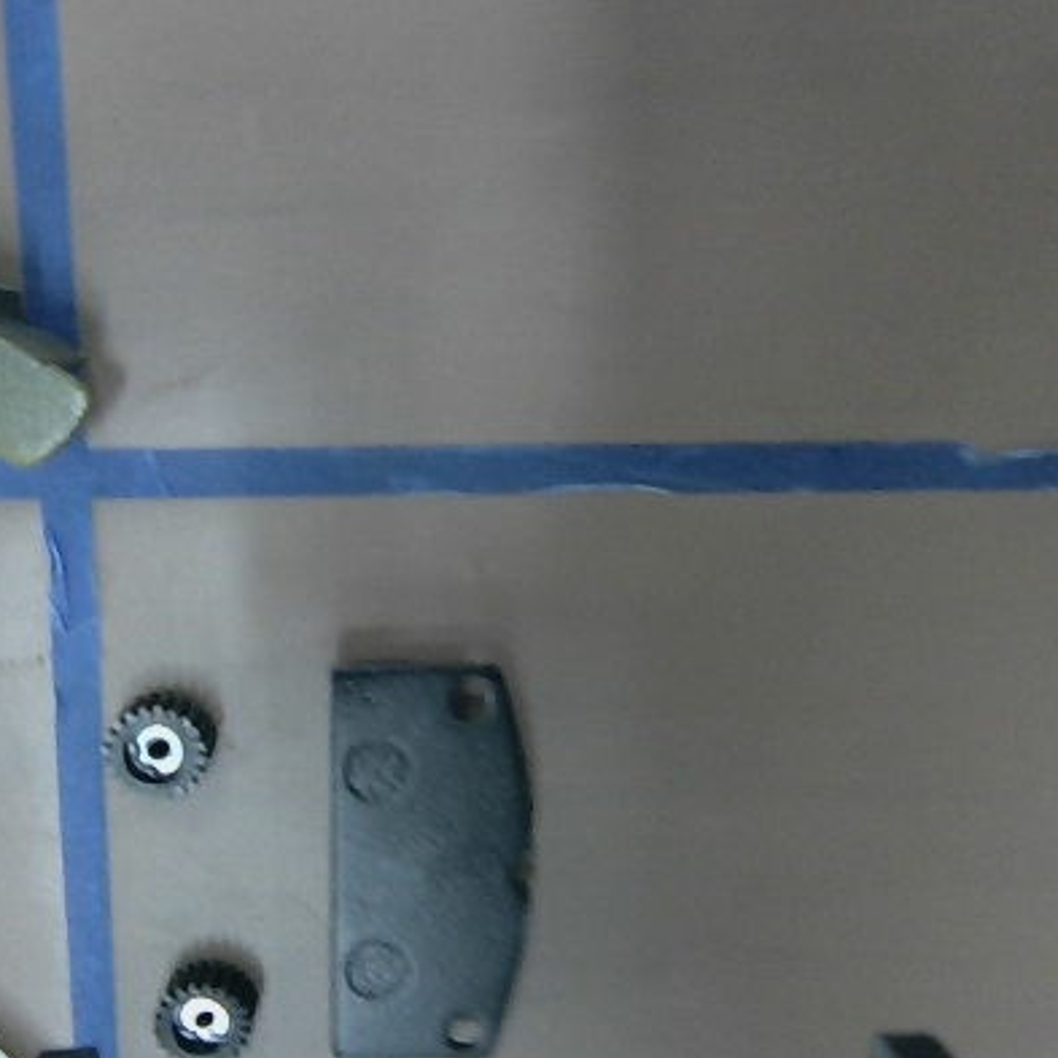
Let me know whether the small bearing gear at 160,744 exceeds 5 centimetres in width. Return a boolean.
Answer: False
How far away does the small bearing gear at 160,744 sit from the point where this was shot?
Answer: 10 inches.
